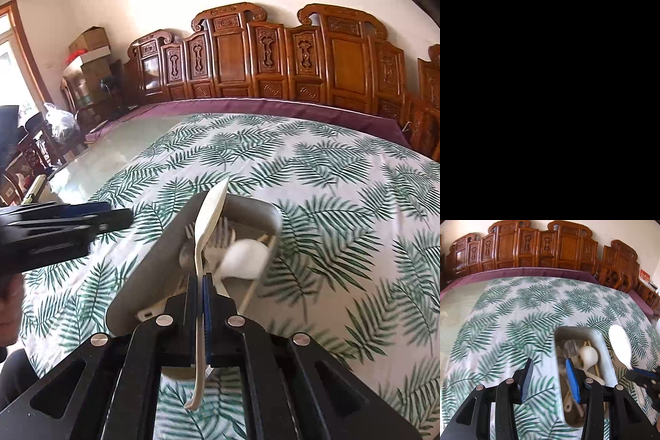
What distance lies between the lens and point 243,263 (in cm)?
22.2

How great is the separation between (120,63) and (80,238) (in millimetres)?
2124

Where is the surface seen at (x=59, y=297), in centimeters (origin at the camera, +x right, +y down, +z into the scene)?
(-26.0, 12.5, 24.9)

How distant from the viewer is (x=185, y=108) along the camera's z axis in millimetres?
1128

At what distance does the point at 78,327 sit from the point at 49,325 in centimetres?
7.0

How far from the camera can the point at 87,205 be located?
179 millimetres

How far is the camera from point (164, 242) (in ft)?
0.778

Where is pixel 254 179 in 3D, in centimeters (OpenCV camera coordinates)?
(6.0, -7.2, 36.3)

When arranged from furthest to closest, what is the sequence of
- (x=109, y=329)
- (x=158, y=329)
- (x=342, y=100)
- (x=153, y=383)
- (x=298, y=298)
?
(x=342, y=100) → (x=298, y=298) → (x=109, y=329) → (x=158, y=329) → (x=153, y=383)

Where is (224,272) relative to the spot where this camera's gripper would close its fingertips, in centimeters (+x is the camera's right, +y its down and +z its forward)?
(1.7, 1.6, 9.8)

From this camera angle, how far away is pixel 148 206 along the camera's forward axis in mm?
362

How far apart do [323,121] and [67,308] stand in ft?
3.410

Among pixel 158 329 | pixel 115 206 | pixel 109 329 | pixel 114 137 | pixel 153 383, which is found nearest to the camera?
pixel 153 383

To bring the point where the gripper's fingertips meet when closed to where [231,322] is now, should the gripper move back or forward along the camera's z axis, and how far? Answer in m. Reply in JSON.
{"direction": "back", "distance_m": 0.053}

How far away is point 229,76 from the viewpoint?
3.587ft

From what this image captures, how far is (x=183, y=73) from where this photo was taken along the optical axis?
1.214 metres

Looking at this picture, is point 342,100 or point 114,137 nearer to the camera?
point 114,137

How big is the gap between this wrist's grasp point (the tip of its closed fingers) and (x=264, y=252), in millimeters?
122

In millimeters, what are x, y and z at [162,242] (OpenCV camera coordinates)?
(-66, 26, 235)

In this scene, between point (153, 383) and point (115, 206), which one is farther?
point (115, 206)

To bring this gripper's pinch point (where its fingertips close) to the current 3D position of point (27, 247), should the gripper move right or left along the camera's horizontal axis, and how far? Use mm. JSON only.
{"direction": "left", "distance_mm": 89}

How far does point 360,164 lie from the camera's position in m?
0.354

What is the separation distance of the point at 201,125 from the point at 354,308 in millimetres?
591

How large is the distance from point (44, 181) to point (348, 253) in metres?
0.783

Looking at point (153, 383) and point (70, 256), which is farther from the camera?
point (70, 256)

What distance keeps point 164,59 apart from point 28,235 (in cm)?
170.1

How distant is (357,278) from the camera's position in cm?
20.8
